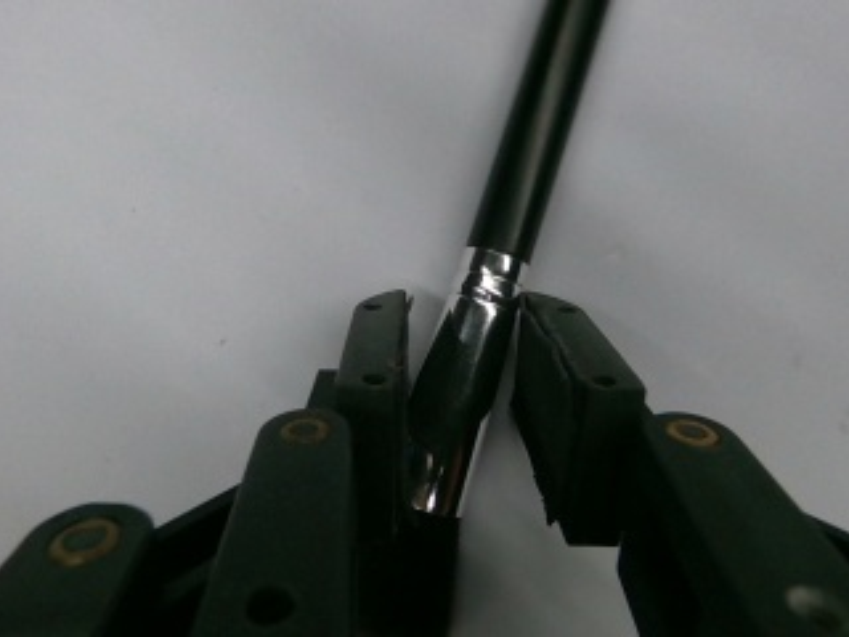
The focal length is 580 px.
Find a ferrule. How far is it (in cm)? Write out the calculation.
Position in the image: (476, 349)
Edge pixels: (419, 507), (496, 253)
Size in pixels = sqrt((496 - 419)^2 + (507 - 253)^2) = 265 px
Real size: about 4.1 cm
Distance = focal length * real size / size in pixels = 580 * 4.1 / 265 = 9.0 cm
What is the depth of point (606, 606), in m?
0.111
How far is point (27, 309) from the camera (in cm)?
11.2
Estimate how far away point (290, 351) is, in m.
0.111
